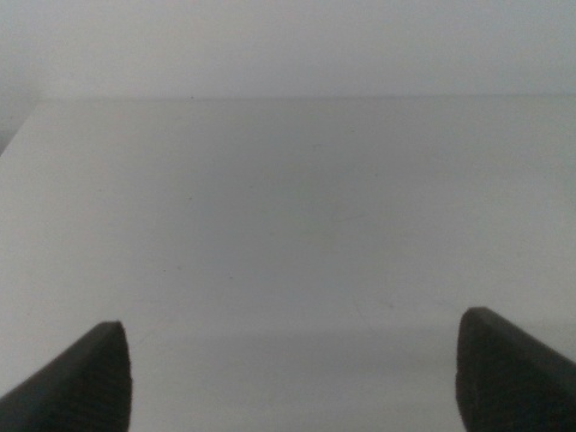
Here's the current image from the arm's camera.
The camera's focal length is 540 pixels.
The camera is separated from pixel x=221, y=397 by 11 inches.
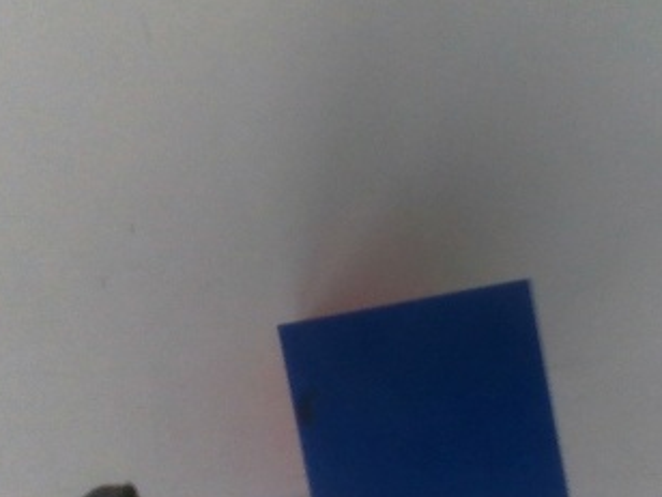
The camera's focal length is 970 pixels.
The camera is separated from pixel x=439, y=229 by 13 inches.
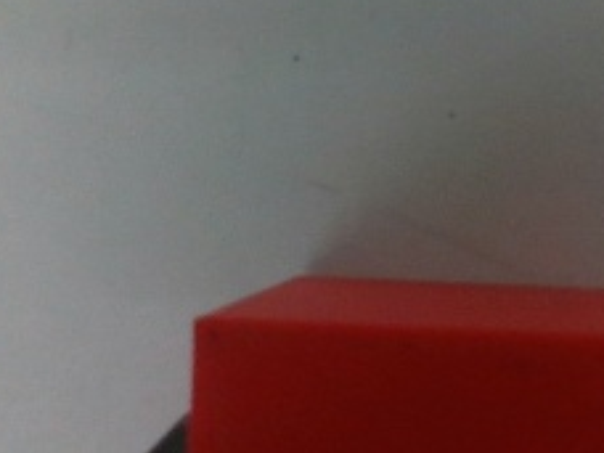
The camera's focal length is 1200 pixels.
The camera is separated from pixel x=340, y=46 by 6 inches.
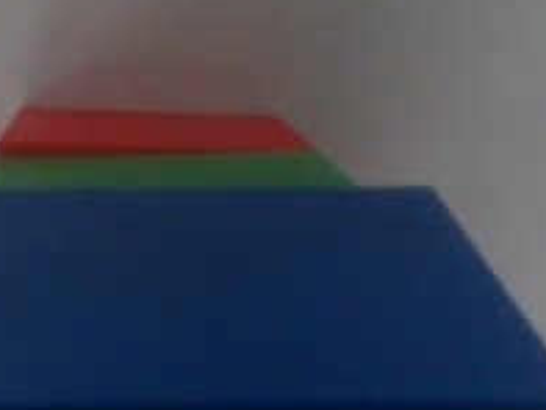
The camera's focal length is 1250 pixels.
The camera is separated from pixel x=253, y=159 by 9 inches.
